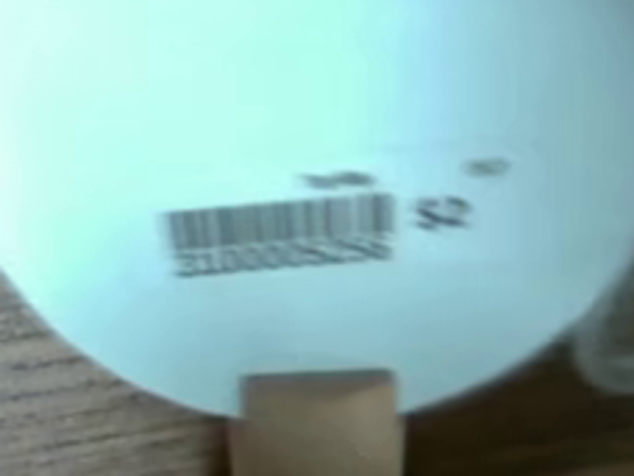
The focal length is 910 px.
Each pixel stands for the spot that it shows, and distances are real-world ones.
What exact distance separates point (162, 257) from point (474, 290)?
2.5 cm

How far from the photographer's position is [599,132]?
0.221 feet

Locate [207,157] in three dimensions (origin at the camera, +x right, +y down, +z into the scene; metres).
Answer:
(-0.008, -0.006, 0.066)

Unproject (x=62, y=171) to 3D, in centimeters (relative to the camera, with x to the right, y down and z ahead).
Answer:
(-1.9, -0.5, 6.7)

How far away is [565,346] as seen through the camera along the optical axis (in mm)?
87

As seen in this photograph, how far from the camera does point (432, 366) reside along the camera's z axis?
0.252ft

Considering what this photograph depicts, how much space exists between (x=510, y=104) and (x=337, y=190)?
1.4cm

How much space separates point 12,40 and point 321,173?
0.93 inches

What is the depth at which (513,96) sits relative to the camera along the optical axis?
6.5 centimetres

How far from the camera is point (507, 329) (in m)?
0.08

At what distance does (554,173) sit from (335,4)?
2.2 centimetres

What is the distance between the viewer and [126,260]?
0.230 ft

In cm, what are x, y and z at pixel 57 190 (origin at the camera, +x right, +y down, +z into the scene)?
(-1.9, -0.4, 6.7)

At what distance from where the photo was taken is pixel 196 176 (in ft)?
0.22

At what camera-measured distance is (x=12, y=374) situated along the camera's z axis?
3.34 inches

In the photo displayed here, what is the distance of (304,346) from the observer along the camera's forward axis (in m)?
0.07
